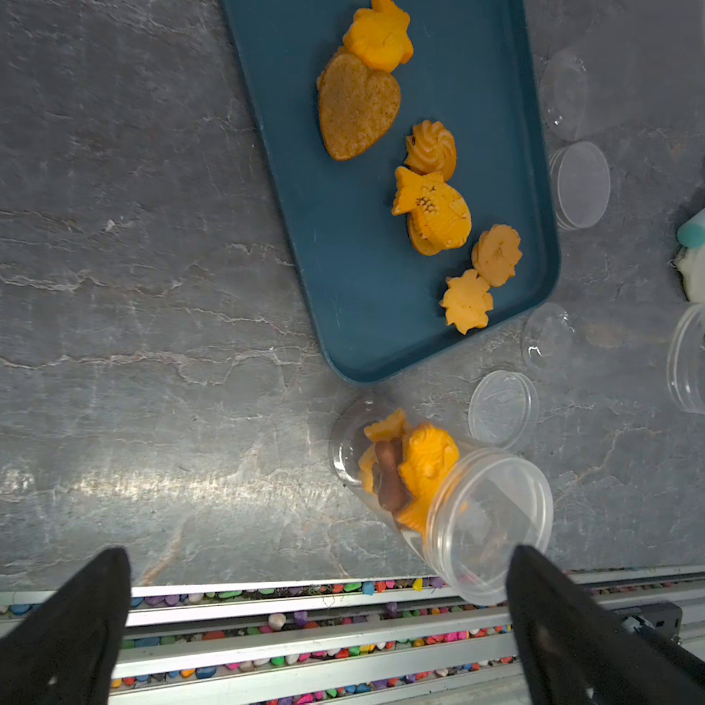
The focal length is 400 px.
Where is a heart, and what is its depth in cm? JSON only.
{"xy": [360, 94], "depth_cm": 22.7}
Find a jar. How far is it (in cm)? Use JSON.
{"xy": [474, 510], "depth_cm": 17.1}
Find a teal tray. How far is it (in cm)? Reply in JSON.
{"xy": [372, 285], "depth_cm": 26.9}
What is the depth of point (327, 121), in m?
0.23
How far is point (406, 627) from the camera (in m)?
0.32
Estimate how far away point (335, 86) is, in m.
0.23
